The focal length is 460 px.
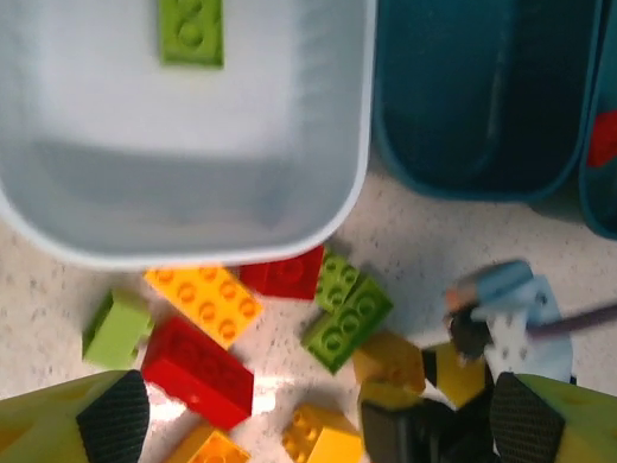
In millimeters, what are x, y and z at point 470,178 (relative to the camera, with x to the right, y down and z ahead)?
(117, -38, 331)

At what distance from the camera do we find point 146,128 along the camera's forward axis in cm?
24.1

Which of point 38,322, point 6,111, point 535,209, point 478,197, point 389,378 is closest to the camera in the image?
point 6,111

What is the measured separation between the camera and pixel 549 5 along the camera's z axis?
1.016 ft

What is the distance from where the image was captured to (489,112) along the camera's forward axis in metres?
0.340

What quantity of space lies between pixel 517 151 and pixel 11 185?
0.306 metres

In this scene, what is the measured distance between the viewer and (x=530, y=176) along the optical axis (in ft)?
1.000

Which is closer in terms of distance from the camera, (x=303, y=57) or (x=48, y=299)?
(x=48, y=299)

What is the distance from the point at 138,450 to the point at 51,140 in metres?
0.181

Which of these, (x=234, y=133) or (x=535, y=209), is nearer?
(x=234, y=133)

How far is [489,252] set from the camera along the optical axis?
1.198ft

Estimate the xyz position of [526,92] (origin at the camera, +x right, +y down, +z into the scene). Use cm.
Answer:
(15.6, -10.0, 32.6)

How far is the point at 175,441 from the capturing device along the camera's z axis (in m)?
0.276

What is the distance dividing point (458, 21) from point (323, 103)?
140 mm

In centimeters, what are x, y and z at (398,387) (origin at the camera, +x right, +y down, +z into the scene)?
(5.2, 9.0, 26.6)

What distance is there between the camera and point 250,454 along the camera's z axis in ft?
0.981

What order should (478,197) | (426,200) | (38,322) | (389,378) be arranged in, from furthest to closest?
(426,200), (389,378), (478,197), (38,322)

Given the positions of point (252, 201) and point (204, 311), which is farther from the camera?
point (252, 201)

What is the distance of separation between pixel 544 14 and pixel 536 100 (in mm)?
58

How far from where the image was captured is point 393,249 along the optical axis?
1.064 feet

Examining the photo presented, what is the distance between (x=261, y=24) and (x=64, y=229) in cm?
15.5

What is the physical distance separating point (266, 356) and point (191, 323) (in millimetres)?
55

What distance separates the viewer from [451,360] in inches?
11.40
